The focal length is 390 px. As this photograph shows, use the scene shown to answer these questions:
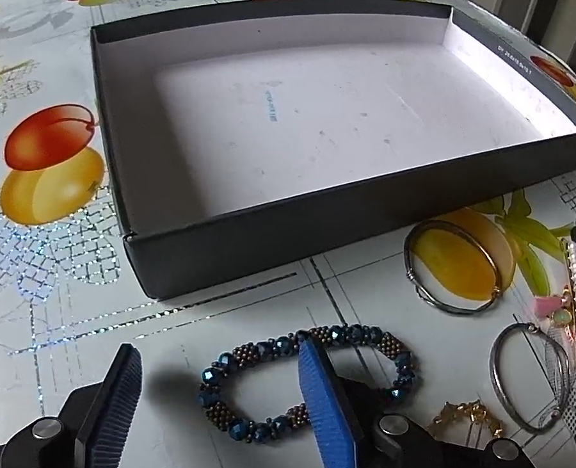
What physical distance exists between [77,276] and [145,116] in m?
0.10

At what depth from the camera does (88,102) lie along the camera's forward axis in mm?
211

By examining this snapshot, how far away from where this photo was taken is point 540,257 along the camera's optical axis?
0.18 metres

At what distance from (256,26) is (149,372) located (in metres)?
0.23

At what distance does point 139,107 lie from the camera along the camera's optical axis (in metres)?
0.20

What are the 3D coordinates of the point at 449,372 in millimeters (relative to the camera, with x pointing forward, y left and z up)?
(137, -64, -52)

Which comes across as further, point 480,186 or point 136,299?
point 480,186

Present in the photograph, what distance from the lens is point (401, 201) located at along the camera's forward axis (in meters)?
0.15

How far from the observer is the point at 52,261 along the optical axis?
0.14 meters

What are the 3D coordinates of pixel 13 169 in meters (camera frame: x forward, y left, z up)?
(0.172, 0.145, 0.037)

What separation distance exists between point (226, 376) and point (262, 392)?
0.01m

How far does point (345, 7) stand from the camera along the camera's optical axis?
0.842 ft

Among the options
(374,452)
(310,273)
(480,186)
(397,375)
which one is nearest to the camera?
(374,452)

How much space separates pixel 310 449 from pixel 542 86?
0.943 feet

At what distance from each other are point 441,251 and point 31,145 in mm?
221

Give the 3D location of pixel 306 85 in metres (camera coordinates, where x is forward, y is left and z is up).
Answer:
(0.233, -0.013, 0.092)

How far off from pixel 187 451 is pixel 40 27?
0.38 meters

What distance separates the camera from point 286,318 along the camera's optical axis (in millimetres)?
143

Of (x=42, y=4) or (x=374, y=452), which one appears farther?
(x=42, y=4)

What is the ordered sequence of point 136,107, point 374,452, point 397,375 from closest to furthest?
point 374,452 < point 397,375 < point 136,107

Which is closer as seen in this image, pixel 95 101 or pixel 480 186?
pixel 480 186

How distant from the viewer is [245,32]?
241 mm

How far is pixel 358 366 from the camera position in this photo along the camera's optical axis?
5.33 inches
